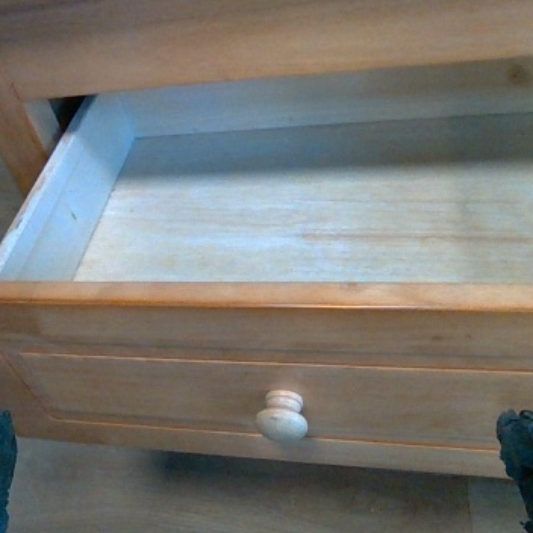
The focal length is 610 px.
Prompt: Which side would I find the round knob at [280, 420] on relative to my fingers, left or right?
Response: right

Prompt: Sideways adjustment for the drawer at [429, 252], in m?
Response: 0.136 right

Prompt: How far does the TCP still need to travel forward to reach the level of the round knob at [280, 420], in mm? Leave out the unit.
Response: 138

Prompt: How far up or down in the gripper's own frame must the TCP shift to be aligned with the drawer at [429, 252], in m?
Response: 0.102 down

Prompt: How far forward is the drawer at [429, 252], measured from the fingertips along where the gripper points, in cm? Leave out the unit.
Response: 27.1

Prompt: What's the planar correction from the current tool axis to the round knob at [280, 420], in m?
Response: 0.028 right, then 0.124 down

